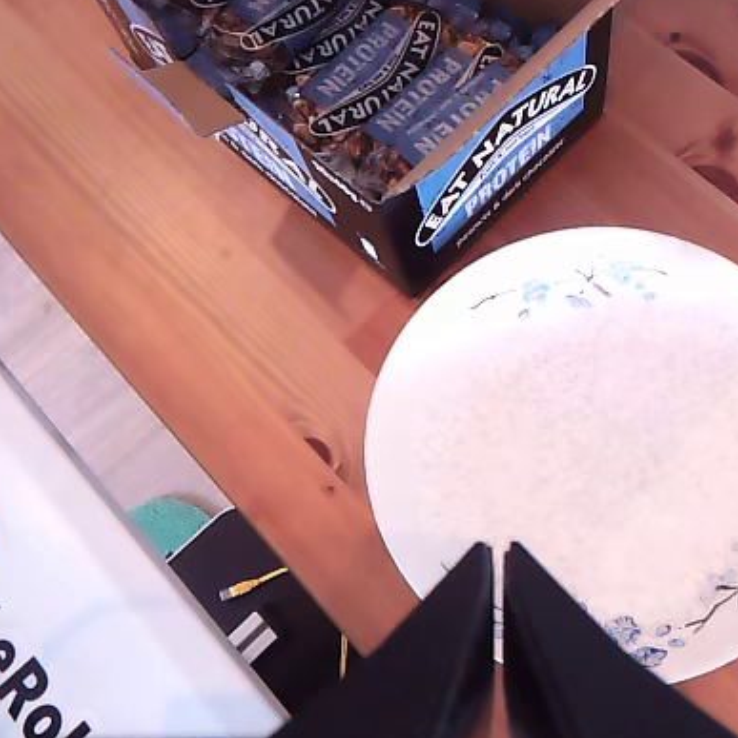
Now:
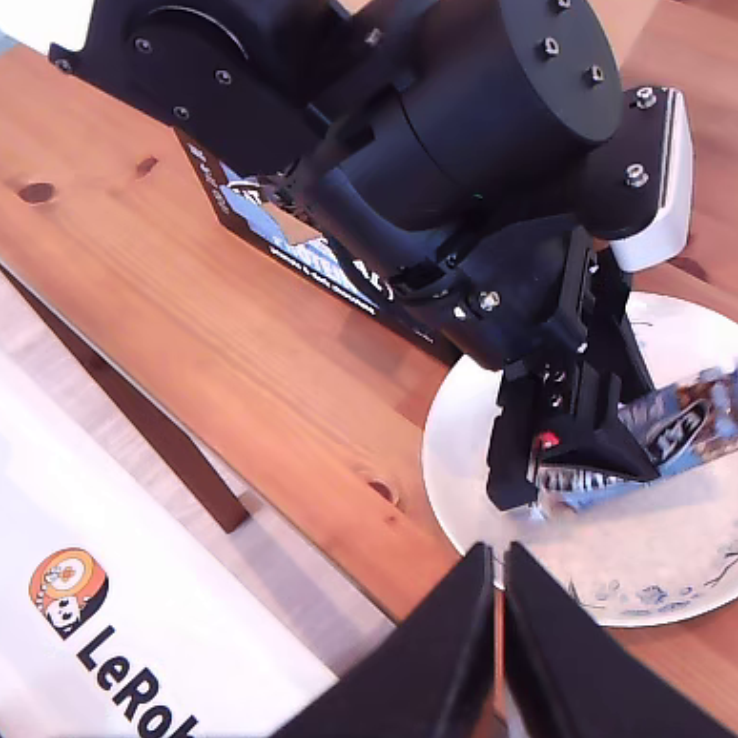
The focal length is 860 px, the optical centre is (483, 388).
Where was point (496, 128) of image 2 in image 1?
moved
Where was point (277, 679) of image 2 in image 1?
[181, 683]
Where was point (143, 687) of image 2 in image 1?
[30, 681]
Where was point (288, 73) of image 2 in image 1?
moved
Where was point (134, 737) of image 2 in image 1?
out of view
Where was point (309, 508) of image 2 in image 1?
[234, 464]
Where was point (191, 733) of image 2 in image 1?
out of view
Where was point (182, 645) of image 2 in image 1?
[74, 633]
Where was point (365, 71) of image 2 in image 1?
moved
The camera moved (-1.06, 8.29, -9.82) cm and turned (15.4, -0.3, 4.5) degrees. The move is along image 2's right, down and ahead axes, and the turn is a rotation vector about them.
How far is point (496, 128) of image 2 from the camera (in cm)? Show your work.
Match in image 1: it moved, so can't triangulate
Depth by eye ≈ 24.6 cm
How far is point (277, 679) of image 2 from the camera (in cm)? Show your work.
Match in image 1: (181, 683)
Lens distortion: small
With the camera's turn undone = (181, 683) rotated by (-15.4, 0.3, -4.5) degrees = (179, 1002)
Disparity in y = 1002 - 679 = 323 px
Pixels from centre = 1002 - 388 = 614 px
Depth = (focal length × move down - pixels from centre × move ahead) / disparity = (860 × 8.29 - 614 × (-9.82)) / 323 = (7129.4 - (-6029.48)) / 323 = 13158.88 / 323 = 40.7 cm
